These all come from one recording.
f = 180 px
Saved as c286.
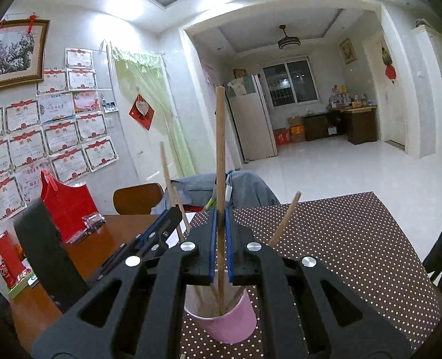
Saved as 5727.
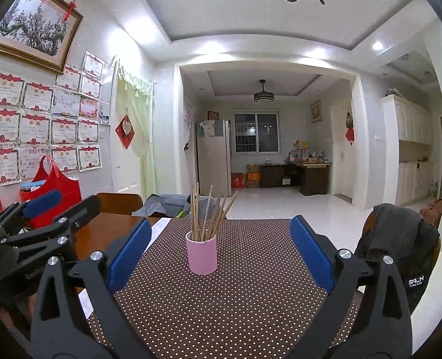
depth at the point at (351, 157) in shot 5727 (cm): 285
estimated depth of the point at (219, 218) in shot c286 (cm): 12
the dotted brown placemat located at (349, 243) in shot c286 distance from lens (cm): 29
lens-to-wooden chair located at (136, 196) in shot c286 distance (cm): 95
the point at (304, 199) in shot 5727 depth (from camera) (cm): 356
